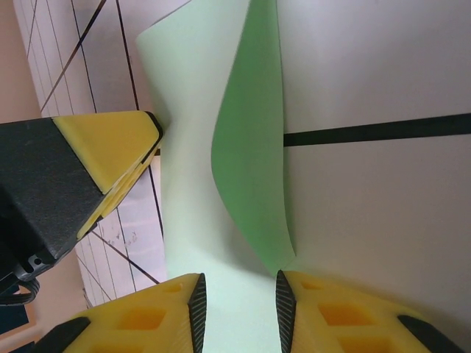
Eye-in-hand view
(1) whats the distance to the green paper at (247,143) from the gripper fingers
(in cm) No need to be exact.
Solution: About 5 cm.
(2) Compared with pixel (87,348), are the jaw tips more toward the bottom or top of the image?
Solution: Top.
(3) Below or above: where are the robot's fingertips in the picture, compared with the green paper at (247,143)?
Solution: Below.
